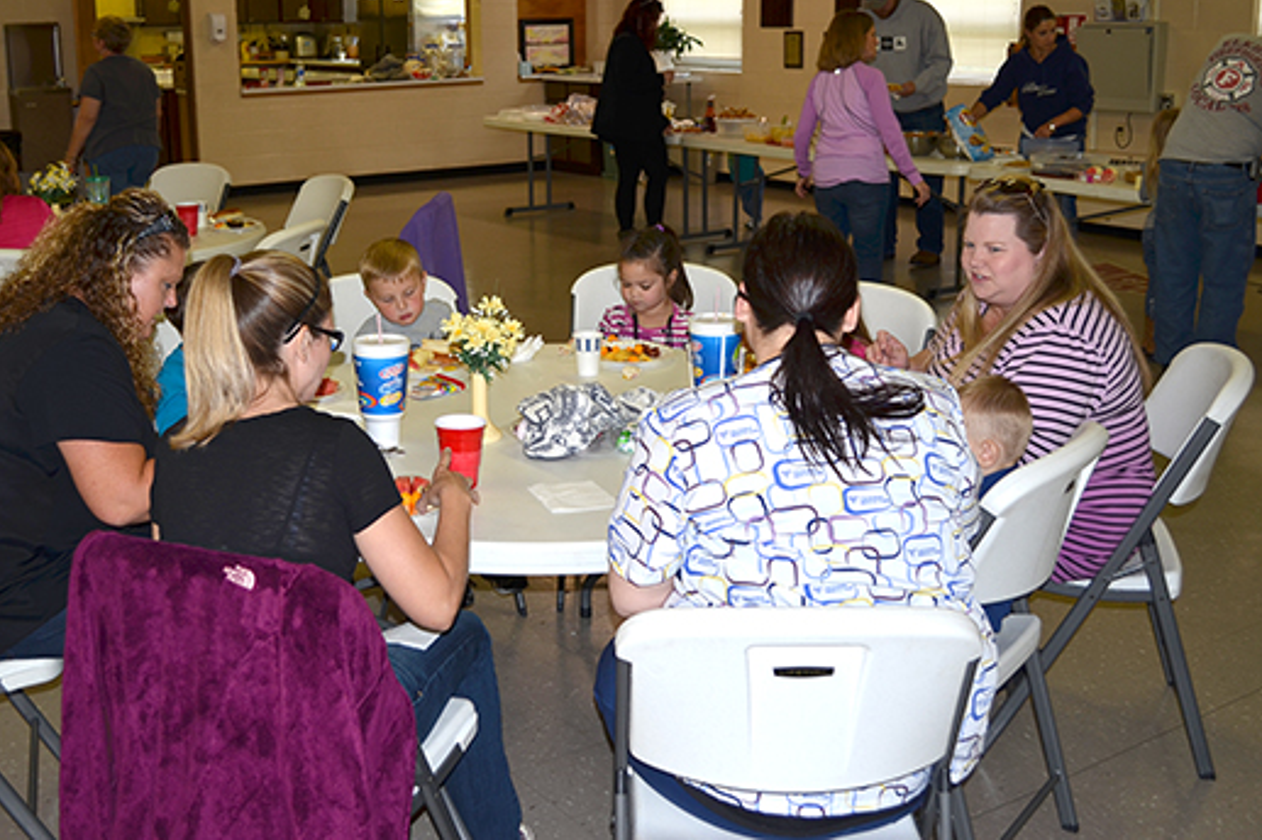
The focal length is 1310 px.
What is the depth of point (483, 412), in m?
2.55
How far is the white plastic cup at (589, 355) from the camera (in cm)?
294.3
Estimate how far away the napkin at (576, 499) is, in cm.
223.6
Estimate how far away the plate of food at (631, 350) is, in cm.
312.5
